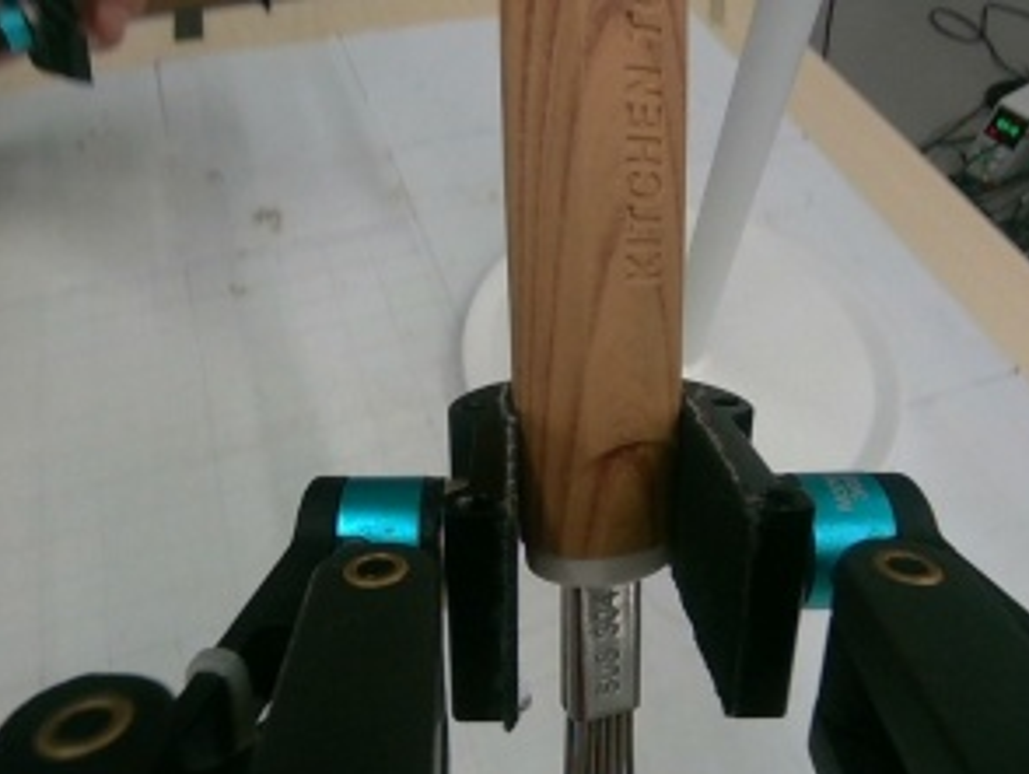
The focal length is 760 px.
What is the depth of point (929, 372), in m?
0.371
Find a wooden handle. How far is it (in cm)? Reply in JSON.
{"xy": [593, 50], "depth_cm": 8.5}
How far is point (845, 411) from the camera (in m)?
0.340
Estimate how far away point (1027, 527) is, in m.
0.323
